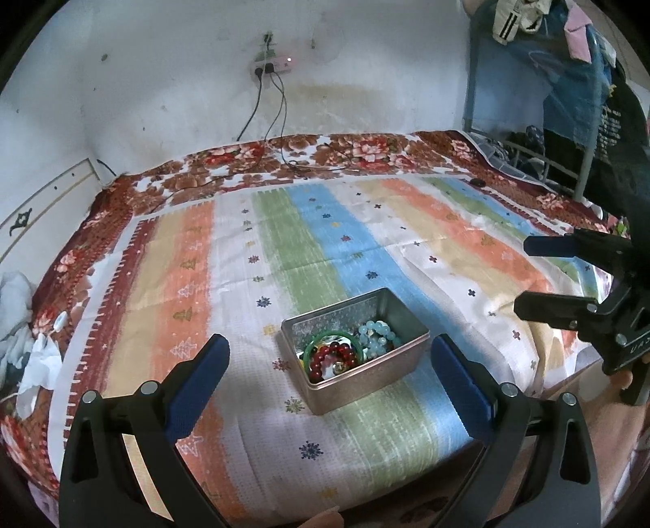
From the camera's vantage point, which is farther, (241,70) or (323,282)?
(241,70)

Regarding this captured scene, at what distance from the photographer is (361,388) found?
0.785ft

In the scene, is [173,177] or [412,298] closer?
[412,298]

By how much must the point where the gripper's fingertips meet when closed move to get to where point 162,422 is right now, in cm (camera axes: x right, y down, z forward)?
(-5.1, 1.3, -7.8)

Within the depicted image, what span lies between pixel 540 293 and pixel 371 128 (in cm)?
128.7

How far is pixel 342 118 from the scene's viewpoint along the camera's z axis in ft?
3.536

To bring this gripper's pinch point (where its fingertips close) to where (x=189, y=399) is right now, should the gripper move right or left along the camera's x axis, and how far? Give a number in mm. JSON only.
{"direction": "left", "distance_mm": 50}

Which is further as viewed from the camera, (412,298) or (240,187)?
(240,187)

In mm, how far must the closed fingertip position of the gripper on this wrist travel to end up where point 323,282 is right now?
288

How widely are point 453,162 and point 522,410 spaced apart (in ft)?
4.309

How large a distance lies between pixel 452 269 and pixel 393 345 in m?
0.226

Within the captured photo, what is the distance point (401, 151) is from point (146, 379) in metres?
1.218

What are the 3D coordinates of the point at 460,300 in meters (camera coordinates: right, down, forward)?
(0.219, 0.054, 0.373)

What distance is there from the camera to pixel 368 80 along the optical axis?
976 mm

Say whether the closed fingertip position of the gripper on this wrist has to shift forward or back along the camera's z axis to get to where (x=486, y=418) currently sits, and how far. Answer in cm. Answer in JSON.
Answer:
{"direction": "back", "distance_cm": 7.4}

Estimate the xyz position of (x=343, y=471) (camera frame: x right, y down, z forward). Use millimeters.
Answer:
(14, 200, 186)

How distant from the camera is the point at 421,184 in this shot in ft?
2.703

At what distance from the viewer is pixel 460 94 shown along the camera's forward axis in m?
1.108

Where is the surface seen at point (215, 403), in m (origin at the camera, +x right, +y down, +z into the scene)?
(-0.131, 0.156, 0.234)

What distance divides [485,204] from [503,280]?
1.482 feet

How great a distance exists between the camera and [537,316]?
102 millimetres

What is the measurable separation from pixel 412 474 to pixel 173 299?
1.419ft

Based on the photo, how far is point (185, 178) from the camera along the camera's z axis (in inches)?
32.18

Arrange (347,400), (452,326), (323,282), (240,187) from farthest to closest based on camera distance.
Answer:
(240,187) → (323,282) → (452,326) → (347,400)

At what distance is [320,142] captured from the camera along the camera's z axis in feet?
3.353

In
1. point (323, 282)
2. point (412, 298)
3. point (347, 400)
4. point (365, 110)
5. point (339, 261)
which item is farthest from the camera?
point (365, 110)

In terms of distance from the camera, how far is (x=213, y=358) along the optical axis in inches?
3.68
